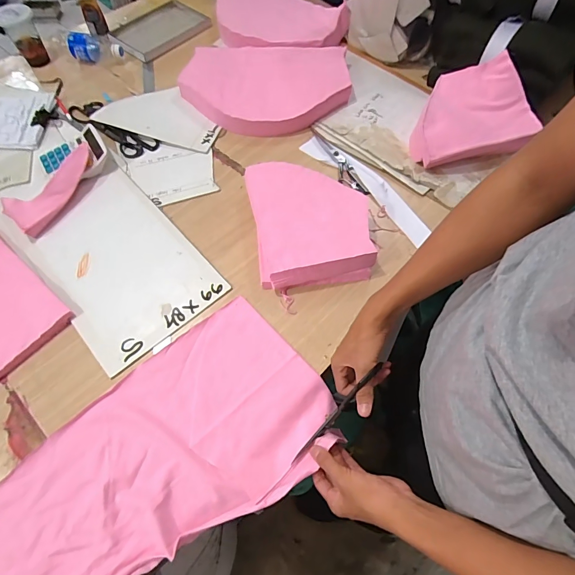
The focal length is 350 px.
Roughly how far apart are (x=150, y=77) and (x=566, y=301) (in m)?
1.074

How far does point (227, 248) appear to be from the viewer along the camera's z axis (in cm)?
69.5

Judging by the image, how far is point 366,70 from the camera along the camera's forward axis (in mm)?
951

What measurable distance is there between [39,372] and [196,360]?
9.73 inches

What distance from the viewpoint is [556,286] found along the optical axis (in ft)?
0.972

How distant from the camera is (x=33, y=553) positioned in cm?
45.6

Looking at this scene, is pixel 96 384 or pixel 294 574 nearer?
pixel 96 384

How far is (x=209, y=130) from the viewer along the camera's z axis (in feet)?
2.796

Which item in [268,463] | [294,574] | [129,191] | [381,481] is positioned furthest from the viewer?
[294,574]

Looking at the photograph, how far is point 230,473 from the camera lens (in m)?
0.510

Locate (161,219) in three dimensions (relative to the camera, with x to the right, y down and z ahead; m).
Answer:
(-0.257, -0.139, 0.719)

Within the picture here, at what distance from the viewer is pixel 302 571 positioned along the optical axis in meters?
1.110

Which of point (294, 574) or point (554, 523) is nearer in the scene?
point (554, 523)

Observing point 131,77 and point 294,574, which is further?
point 294,574

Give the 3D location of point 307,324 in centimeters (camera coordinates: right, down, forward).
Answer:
(3.5, 6.5, 62.0)

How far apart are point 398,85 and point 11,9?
3.121 ft

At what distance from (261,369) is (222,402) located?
0.265 feet

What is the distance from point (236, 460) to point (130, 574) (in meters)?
0.180

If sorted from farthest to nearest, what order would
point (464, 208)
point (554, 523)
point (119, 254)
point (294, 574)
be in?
point (294, 574) > point (119, 254) > point (464, 208) > point (554, 523)

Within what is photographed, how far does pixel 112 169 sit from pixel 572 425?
0.867m

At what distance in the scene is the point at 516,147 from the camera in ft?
2.440

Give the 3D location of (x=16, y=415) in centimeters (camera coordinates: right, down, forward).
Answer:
(-41.0, 19.4, 53.4)

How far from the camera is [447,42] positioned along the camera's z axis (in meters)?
0.900
